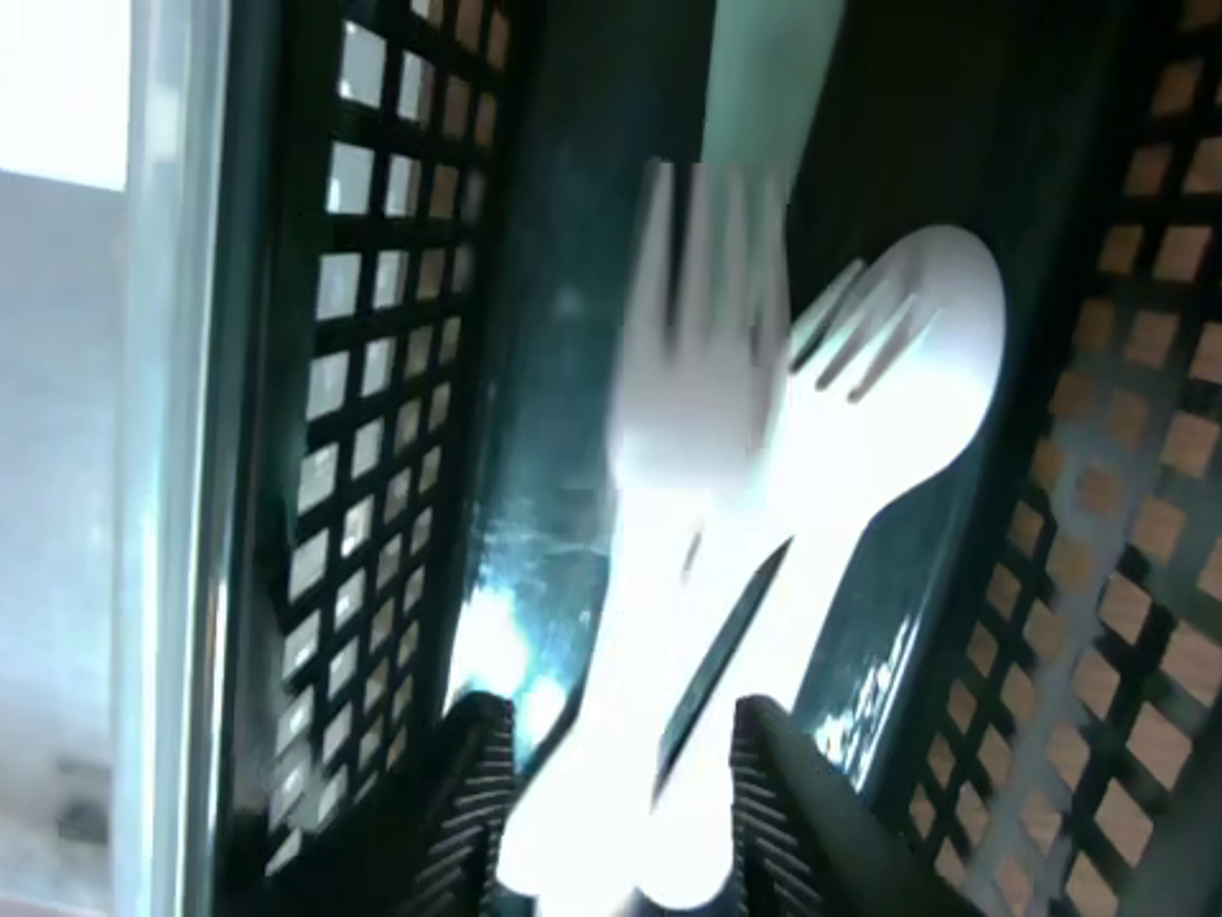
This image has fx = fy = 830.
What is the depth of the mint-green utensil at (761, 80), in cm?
14.3
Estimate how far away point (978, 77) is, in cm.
14.2
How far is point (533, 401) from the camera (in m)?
0.162
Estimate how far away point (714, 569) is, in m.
0.162
